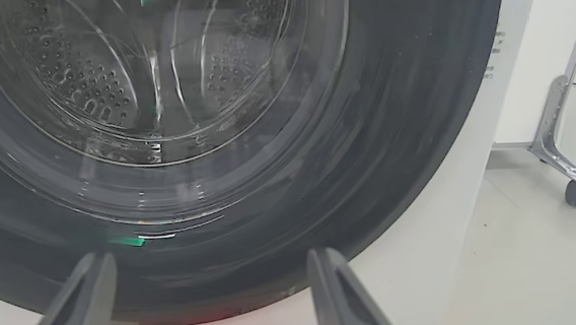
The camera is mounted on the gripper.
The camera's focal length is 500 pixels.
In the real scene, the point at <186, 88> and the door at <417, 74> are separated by 174 mm, point to point.
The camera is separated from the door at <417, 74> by 356 mm.
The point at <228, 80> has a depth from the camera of 404 mm.
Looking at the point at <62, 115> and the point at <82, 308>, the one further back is the point at <62, 115>.
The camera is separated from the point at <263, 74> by 401 mm.
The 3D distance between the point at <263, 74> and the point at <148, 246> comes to 162 mm.
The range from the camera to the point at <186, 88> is 405 mm.
